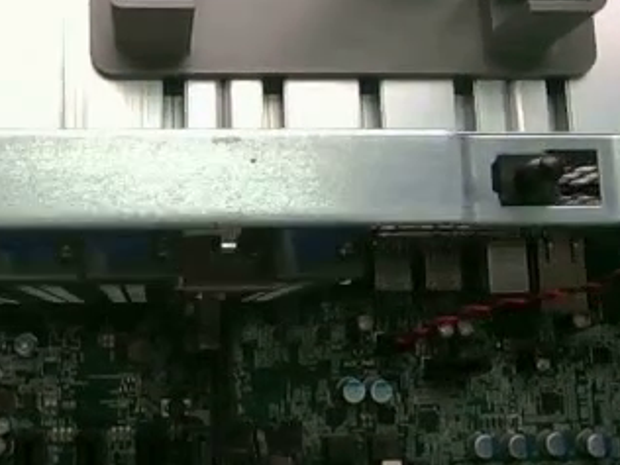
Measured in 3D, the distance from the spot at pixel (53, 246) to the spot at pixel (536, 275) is 0.172 m.
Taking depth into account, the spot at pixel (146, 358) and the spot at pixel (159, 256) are 0.112 m apart.
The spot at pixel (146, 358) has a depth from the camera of 0.269 m.
